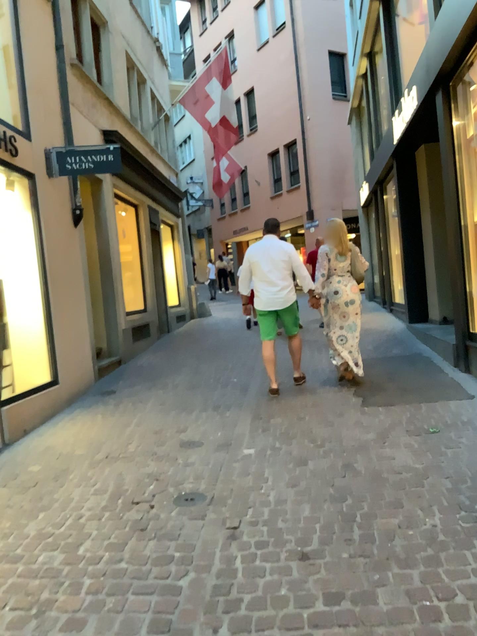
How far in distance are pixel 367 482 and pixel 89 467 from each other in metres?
1.89

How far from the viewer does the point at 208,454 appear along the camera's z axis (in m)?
3.81

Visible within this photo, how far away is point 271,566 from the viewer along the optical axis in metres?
2.36

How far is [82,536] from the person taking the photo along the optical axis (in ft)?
9.04

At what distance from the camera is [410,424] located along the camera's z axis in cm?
394

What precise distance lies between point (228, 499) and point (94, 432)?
183 centimetres

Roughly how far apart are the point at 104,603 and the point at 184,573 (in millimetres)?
358

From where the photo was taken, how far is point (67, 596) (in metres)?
2.28

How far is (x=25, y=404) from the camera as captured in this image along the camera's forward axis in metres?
4.73

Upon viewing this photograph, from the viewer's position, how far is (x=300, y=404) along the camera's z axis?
15.8 feet

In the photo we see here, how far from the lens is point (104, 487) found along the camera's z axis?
3.35 meters

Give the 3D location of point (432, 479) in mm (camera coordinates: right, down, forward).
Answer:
(1101, 952, 3012)

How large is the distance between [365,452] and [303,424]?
0.79 meters

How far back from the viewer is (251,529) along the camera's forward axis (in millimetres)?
2707

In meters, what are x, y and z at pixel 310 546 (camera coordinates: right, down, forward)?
(0.34, 1.09, 2.47)

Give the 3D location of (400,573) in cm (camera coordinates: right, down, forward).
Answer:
(67, 108, 219)
